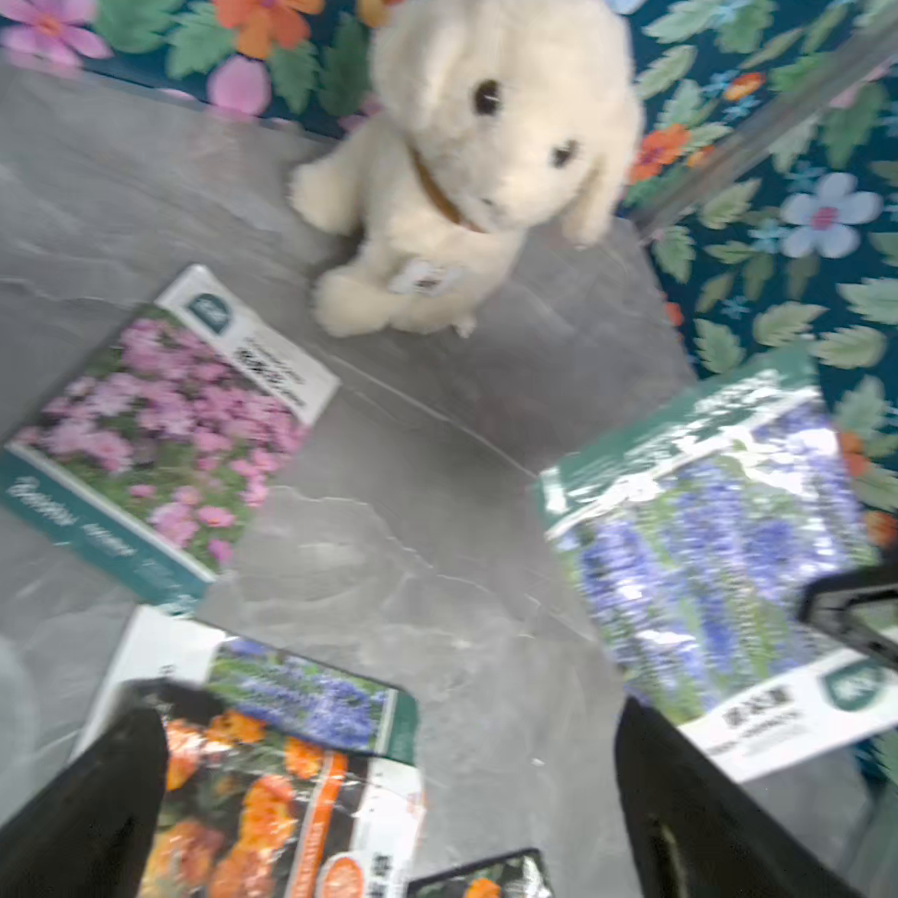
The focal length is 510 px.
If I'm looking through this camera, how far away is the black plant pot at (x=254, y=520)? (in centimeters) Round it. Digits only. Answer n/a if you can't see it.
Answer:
n/a
Find a blue-purple lavender seed packet and give the pixel. Answer n/a if you can't see it.
Answer:
(x=718, y=553)
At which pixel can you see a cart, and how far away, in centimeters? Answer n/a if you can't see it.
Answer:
n/a
